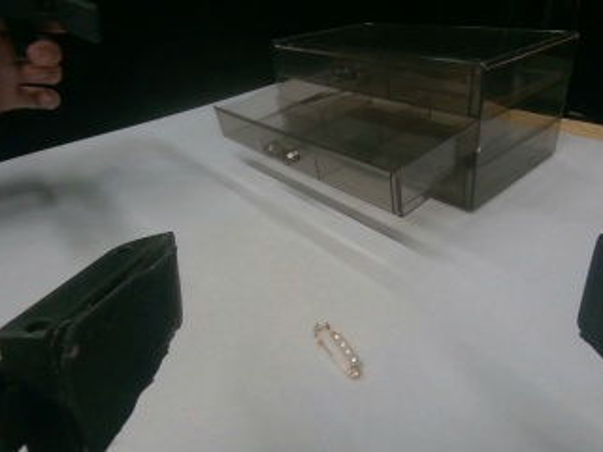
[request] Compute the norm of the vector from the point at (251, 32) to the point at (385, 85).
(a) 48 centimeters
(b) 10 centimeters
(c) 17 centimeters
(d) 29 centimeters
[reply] a
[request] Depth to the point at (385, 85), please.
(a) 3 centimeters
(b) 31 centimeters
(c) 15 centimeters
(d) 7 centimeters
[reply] b
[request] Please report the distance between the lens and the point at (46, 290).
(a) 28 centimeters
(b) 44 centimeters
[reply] a
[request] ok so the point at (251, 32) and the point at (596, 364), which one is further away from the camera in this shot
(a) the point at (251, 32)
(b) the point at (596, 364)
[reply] a
